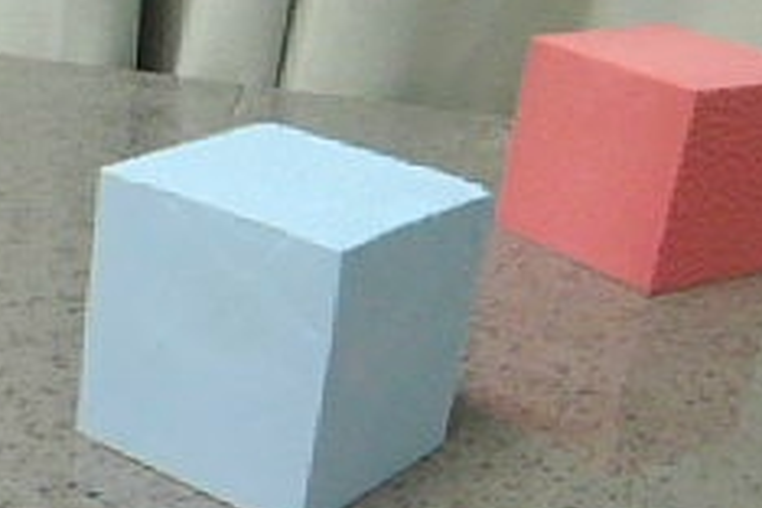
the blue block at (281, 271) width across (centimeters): 8.3
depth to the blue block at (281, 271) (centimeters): 30.6
